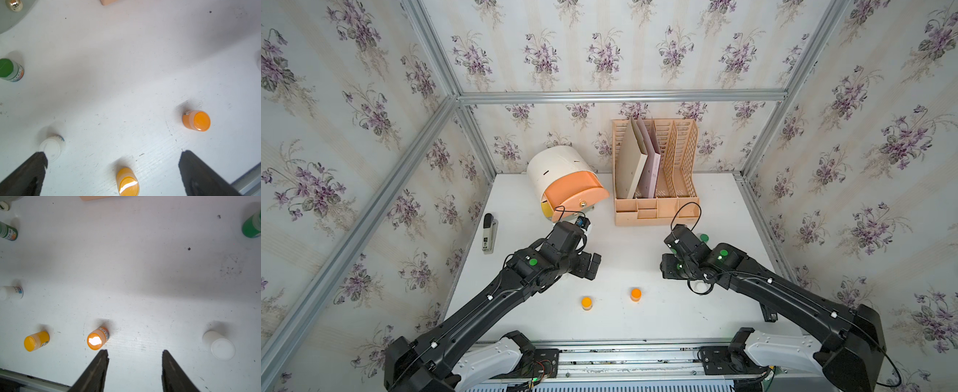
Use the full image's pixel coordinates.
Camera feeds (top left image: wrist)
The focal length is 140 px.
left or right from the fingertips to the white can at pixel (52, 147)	Left
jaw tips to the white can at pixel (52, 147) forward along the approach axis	9.1 cm
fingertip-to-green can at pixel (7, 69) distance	23.0 cm
